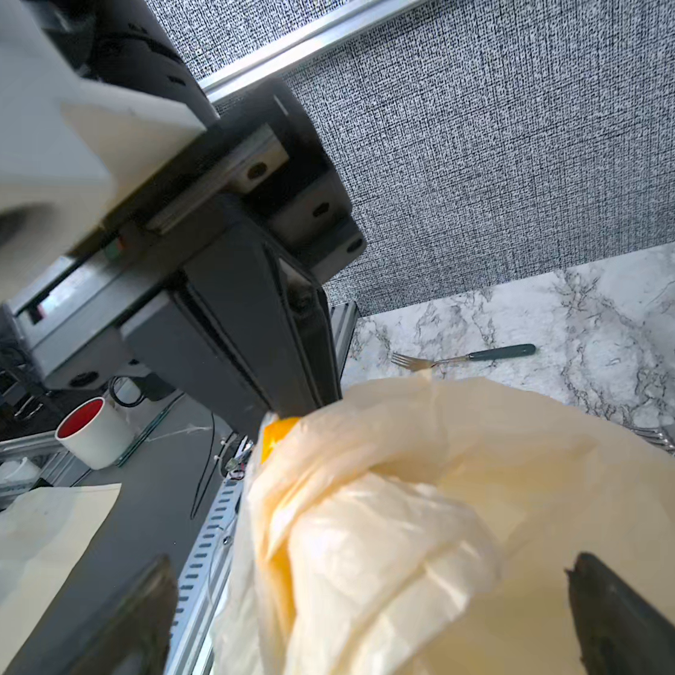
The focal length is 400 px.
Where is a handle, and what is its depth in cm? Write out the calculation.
Location: (519, 350)
Edge pixels: (466, 358), (536, 348)
Size in the image = √((536 − 466)² + (358 − 348)²) = 71 px
Actual size ≈ 9.1 cm
Depth = focal length × actual size / size in the image = 400 × 9.1 / 71 = 51.3 cm
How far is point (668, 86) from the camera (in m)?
0.539
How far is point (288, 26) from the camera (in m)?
0.550
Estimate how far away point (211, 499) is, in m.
0.537
